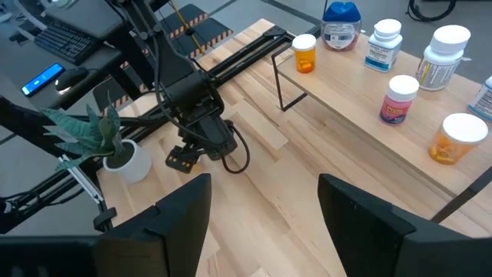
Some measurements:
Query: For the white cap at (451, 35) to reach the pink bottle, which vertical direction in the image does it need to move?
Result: Down
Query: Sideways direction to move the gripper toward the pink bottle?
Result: Right
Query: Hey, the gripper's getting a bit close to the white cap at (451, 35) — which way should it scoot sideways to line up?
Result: Right
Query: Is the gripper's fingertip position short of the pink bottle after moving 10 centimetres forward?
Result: Yes
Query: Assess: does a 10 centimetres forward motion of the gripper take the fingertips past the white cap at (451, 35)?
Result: No
